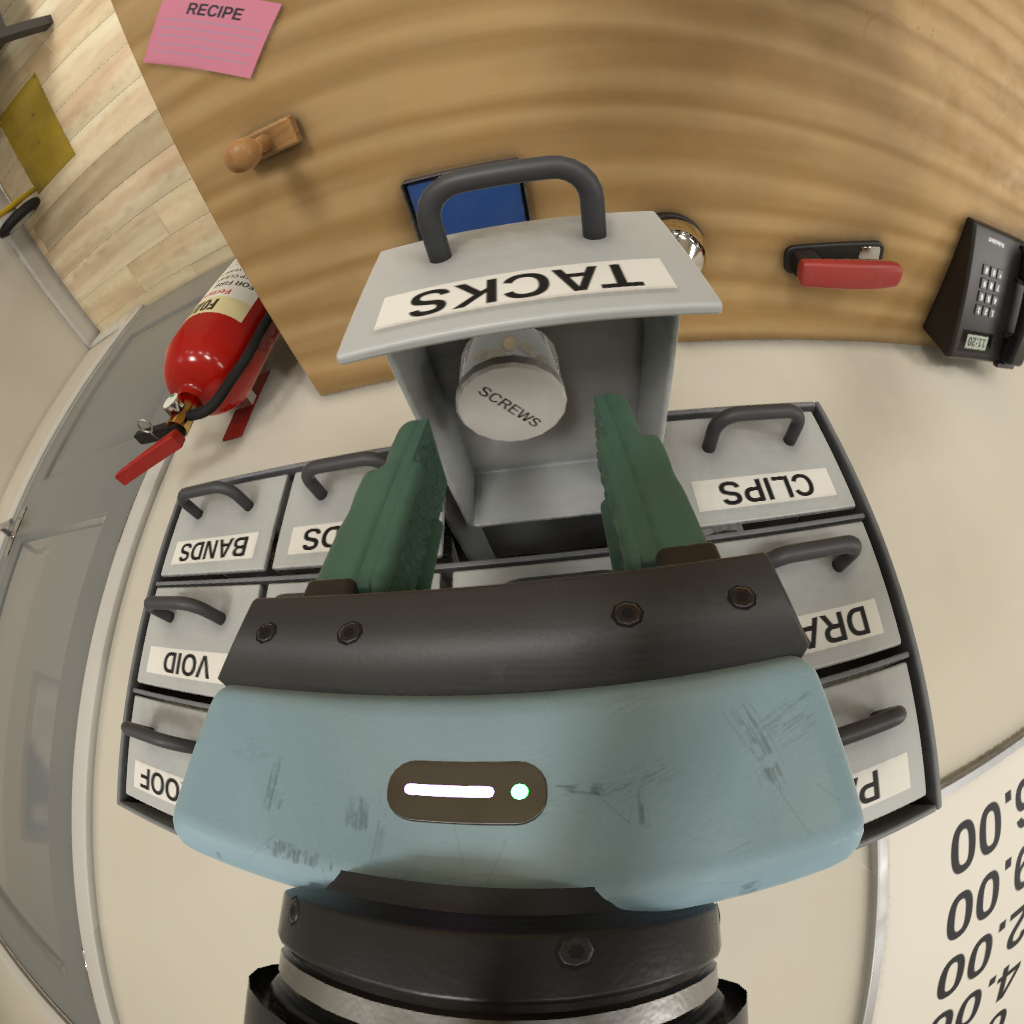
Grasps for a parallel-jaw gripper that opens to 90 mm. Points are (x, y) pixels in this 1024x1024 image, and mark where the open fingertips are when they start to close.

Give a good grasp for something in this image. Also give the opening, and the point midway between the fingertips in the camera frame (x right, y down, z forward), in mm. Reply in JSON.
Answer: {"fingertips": [[837, 292], [840, 234]], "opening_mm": 80, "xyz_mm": [364, -275, 343]}

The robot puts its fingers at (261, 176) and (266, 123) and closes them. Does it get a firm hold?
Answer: Yes

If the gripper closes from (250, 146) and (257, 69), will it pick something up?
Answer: No

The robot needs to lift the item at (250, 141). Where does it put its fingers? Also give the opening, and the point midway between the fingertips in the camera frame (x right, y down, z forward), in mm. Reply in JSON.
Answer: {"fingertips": [[240, 126], [264, 173]], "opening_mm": 51, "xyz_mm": [-215, -299, 233]}

